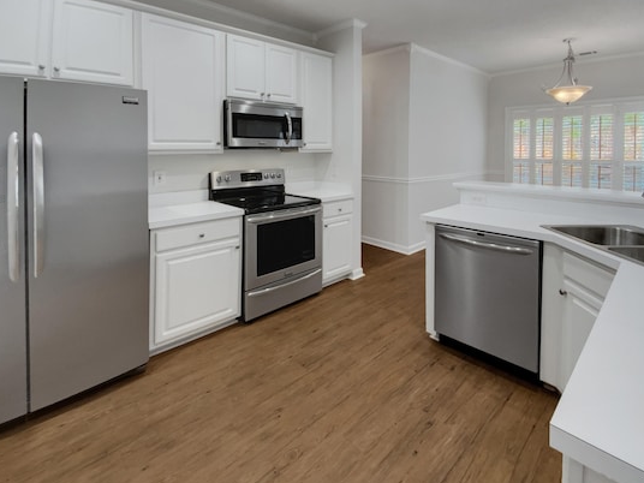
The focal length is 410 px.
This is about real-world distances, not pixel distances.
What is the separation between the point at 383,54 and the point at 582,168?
11.8 feet

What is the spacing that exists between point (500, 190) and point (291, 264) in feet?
5.84

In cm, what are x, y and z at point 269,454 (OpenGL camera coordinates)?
(-24, -99, -187)

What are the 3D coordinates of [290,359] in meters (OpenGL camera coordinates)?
(-0.21, -0.80, -2.76)

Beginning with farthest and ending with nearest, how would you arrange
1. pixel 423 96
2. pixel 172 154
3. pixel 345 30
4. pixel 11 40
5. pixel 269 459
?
pixel 423 96 → pixel 345 30 → pixel 172 154 → pixel 11 40 → pixel 269 459

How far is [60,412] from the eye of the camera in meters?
2.20

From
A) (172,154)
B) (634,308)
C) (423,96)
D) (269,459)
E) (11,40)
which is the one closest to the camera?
(634,308)

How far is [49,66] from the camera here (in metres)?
2.49

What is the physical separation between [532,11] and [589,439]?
4.50 meters

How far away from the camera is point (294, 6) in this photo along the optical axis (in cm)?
376

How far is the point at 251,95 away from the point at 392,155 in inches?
99.4

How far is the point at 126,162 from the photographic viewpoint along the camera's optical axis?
235cm

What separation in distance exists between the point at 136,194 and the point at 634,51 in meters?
6.56

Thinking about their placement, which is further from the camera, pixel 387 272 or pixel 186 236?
pixel 387 272

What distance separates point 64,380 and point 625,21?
5.84 meters

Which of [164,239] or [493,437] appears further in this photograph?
[164,239]

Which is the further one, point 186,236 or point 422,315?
point 422,315

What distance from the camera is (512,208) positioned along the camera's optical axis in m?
2.93

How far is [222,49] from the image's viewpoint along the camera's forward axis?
3.33 meters

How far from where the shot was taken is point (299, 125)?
13.1 feet

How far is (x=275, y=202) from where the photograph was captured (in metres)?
3.61

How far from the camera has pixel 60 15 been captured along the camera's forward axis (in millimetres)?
2507

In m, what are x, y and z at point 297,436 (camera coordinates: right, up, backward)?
(-0.12, -0.96, -1.99)
